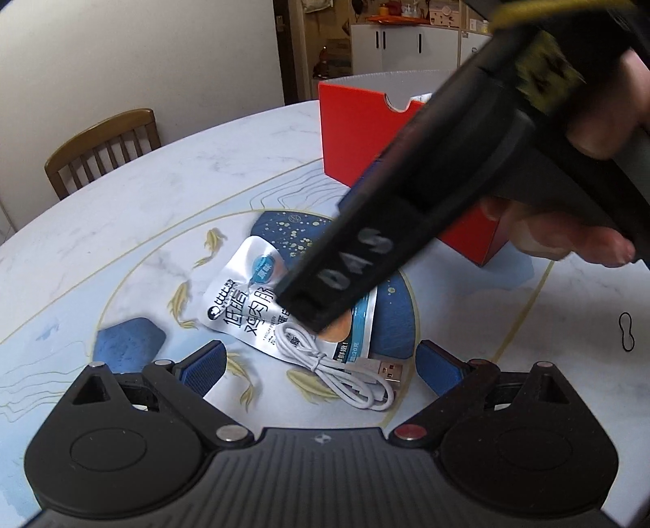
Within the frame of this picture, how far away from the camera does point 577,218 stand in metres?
0.082

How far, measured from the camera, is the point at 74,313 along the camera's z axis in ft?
0.692

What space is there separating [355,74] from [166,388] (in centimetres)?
277.1

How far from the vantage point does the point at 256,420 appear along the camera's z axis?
151 millimetres

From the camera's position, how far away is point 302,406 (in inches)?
6.15

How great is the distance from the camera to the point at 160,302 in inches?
8.52

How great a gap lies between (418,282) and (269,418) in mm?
138

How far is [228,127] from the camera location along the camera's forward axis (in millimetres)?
514

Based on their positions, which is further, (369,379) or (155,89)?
(155,89)

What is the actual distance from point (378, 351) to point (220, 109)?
1.239 m

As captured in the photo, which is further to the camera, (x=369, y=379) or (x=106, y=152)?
(x=106, y=152)

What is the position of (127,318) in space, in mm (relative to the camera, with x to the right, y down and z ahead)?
(-156, 38, 206)

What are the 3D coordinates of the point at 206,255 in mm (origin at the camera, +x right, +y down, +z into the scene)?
(-100, -13, 252)

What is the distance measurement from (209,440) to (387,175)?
0.232 ft

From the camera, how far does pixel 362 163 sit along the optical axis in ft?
0.920

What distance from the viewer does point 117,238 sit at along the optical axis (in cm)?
28.8

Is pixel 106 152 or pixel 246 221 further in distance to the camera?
pixel 106 152
